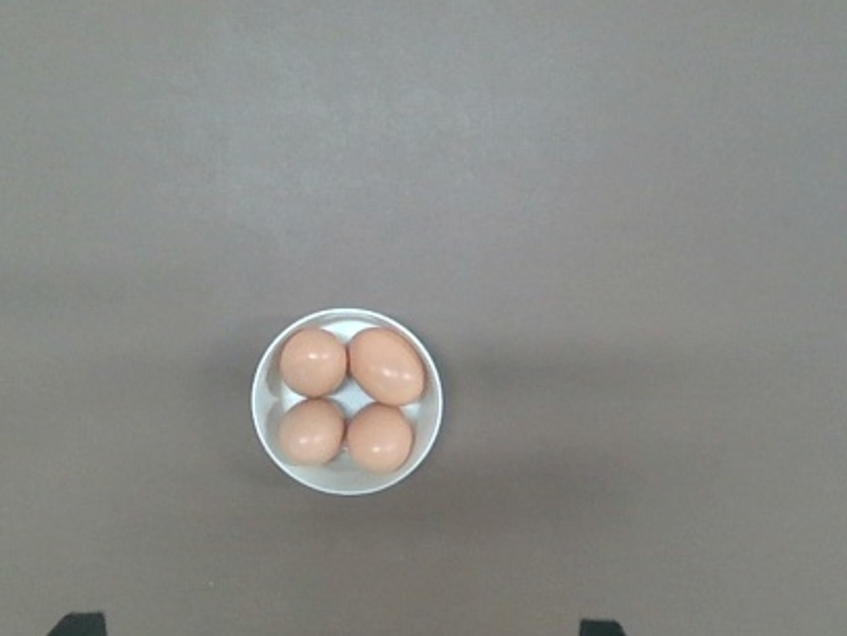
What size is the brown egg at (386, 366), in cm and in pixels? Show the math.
Real size: about 5.5 cm
Opposite edges: (355, 336), (417, 397)
Apparent size = sqrt((417 - 355)^2 + (397 - 336)^2) = 87 px
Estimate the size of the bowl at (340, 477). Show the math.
Real size: about 12.0 cm
Opposite edges: (253, 401), (442, 401)
Apparent size = 442 - 253 = 189 px
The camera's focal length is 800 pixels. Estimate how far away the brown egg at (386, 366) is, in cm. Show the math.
Distance = focal length * real size / apparent size = 800 * 5.5 / 87 = 50.6 cm
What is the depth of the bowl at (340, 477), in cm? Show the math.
Distance = focal length * real size / apparent size = 800 * 12.0 / 189 = 50.8 cm
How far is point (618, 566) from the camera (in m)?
0.569
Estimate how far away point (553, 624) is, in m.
0.575
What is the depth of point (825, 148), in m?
0.524
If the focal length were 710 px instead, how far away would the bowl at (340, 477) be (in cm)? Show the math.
Distance = focal length * real size / apparent size = 710 * 12.0 / 189 = 45.1 cm
